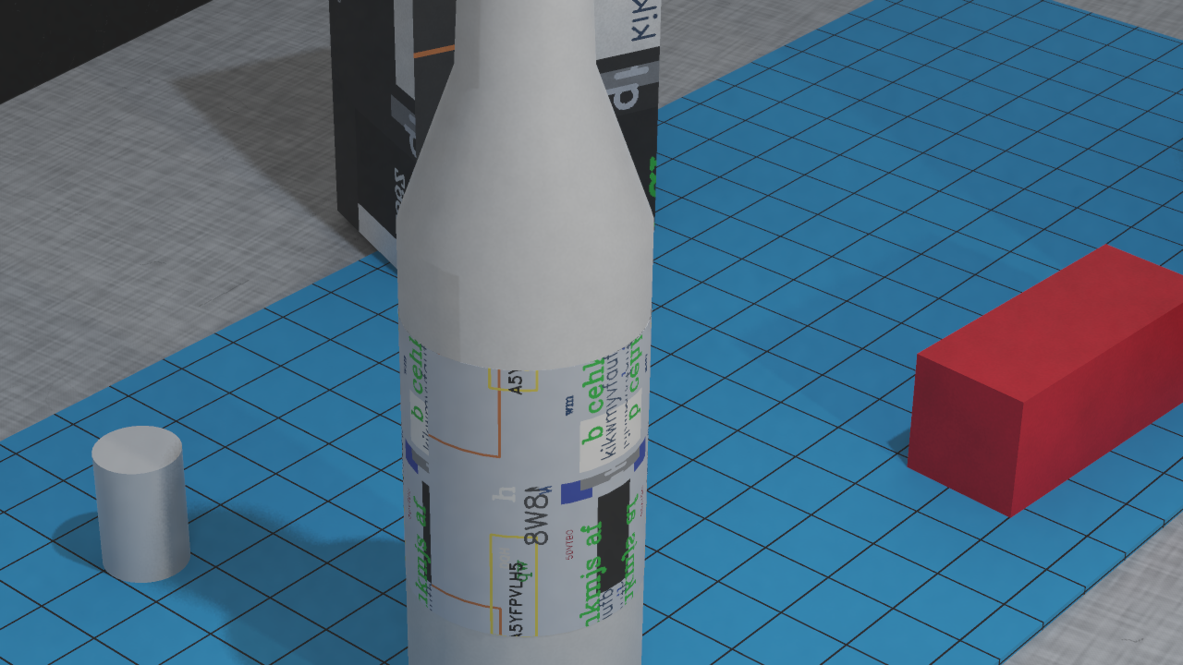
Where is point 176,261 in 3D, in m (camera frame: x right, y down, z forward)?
(-0.140, -0.024, 0.873)

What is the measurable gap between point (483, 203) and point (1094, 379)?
24.8cm

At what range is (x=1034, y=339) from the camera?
75.3 centimetres

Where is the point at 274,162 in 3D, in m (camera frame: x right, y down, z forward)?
(-0.115, -0.062, 0.939)

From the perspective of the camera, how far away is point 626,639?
64.3cm

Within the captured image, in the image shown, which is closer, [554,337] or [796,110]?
[554,337]

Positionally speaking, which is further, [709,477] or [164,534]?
[709,477]

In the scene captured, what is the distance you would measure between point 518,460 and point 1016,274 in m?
0.316

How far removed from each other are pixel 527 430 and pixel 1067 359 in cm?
21.3

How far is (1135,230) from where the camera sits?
0.896 meters

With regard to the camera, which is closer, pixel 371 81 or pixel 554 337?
pixel 554 337

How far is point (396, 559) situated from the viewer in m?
0.721

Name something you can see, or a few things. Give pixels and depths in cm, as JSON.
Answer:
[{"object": "block", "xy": [1049, 380], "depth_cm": 73.3}]

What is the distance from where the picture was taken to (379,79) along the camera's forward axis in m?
0.838

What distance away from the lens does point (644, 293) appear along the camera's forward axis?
23.58 inches

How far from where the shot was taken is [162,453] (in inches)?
27.57

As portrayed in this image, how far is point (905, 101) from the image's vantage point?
985 millimetres

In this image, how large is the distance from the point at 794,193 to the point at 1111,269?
0.157m
